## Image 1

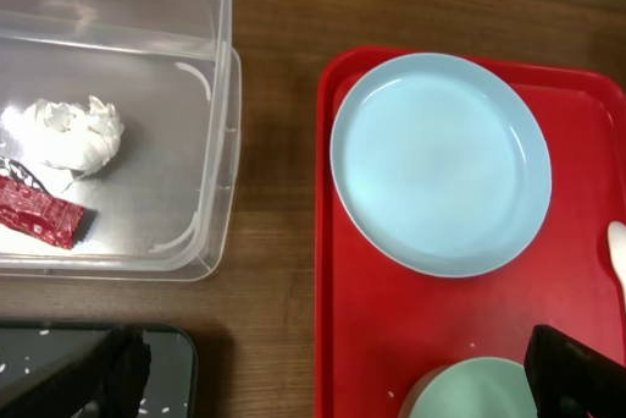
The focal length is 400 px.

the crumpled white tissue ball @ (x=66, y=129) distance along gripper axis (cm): 18.5
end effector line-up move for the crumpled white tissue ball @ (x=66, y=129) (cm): left by 17.9 / up by 0.3
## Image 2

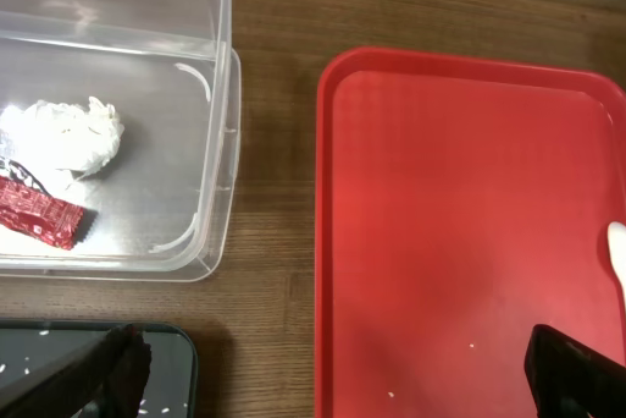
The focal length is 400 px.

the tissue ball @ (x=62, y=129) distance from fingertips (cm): 25.8
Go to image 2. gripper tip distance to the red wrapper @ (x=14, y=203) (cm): 27.0
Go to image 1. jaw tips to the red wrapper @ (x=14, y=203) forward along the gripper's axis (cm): 16.1
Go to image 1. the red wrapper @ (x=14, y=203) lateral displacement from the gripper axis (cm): left by 21.2
